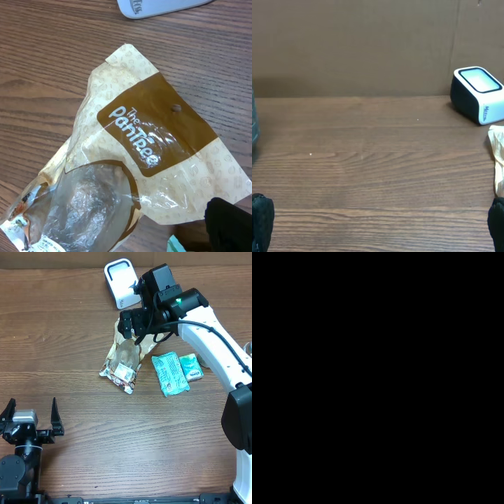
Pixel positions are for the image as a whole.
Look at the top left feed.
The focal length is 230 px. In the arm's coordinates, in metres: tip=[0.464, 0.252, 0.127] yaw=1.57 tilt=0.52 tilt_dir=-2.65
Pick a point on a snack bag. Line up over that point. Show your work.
Snack bag: at (148, 140)
Where the gripper would land: (126, 172)
Offset right in the image ≈ 0.017 m
Offset up in the image ≈ 0.026 m
Image right, in the arm's axes = (cos(yaw), sin(yaw)) = (cos(1.57), sin(1.57)) = (0.001, 1.000)
Image up, in the arm's axes = (-sin(yaw), cos(yaw)) = (-1.000, 0.001)
Move = offset right × image right + offset up × image up = 0.017 × (0.001, 1.000) + 0.026 × (-1.000, 0.001) = (-0.026, 0.017) m
Target = tip + move = (0.464, 0.252) + (-0.026, 0.017) = (0.438, 0.269) m
Distance to move = √((-0.026)² + 0.017²) = 0.031 m
Lined up before moving (within 0.02 m)? 0.031 ≥ 0.02, so no
